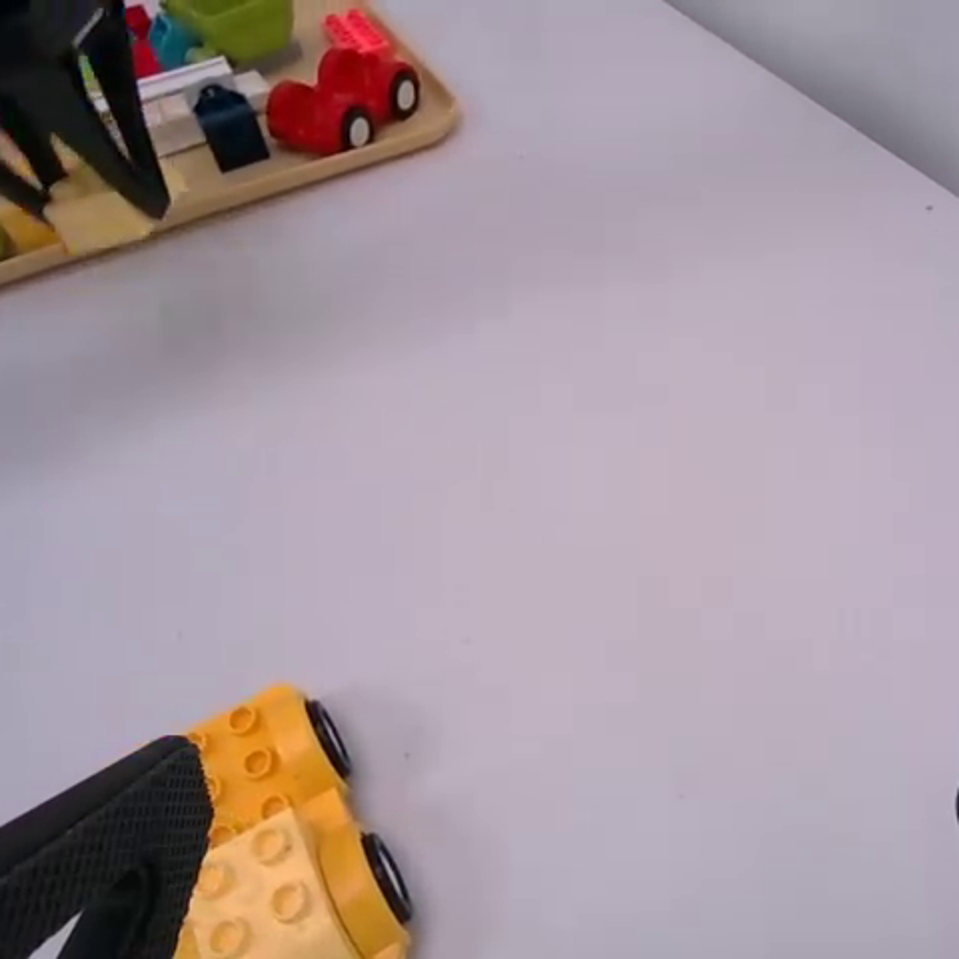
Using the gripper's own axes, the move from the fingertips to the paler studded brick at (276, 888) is 7.7 cm left, 10.4 cm down and 6.3 cm forward.
